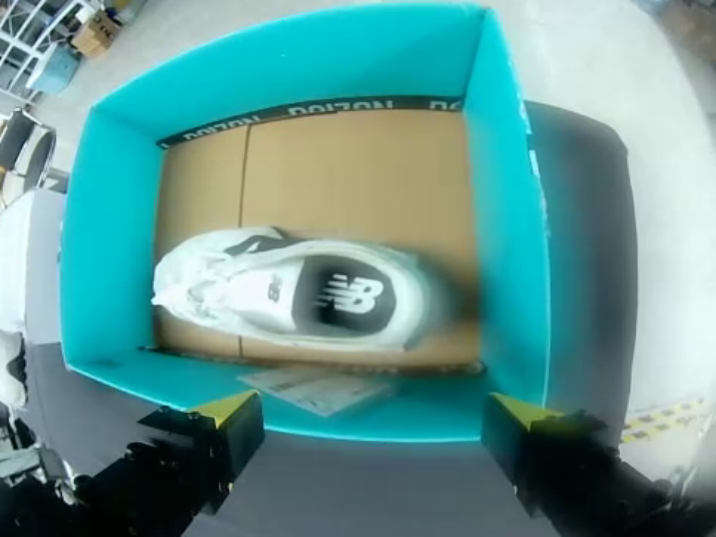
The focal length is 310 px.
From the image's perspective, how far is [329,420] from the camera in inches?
6.60

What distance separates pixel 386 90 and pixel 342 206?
12.9 centimetres

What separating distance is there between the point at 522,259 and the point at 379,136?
209mm

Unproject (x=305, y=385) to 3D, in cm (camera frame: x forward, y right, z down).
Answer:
(23.0, -4.2, 9.1)

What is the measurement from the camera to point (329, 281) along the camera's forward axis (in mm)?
259

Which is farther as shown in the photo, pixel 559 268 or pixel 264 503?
pixel 264 503

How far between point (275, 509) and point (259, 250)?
33.5cm

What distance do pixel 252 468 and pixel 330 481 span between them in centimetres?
10.4

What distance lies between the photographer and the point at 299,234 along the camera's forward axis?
321mm

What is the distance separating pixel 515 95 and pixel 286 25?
17.4 centimetres

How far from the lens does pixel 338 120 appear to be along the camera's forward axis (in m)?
0.320

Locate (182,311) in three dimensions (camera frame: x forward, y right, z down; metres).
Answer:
(0.277, -0.177, 0.041)

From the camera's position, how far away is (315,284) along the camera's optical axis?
24.6 cm

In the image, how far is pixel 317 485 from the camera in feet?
0.997

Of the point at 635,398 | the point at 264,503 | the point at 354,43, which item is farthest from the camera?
the point at 264,503

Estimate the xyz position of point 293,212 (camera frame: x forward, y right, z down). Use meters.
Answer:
(0.323, -0.069, -0.060)

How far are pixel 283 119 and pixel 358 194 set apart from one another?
13.6 cm

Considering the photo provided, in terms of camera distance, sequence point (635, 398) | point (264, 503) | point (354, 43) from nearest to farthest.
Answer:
point (354, 43), point (635, 398), point (264, 503)

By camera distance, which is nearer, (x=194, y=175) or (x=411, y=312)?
(x=411, y=312)

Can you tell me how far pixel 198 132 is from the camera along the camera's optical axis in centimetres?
34.0

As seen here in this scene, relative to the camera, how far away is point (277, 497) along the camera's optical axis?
1.022 ft

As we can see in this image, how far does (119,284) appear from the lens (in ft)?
0.958

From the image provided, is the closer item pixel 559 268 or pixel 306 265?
pixel 306 265
